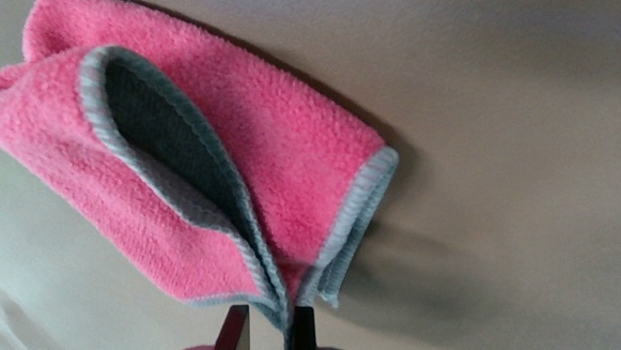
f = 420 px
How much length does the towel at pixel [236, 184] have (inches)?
Around 5.3 inches
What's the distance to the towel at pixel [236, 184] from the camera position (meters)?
Around 0.126 meters
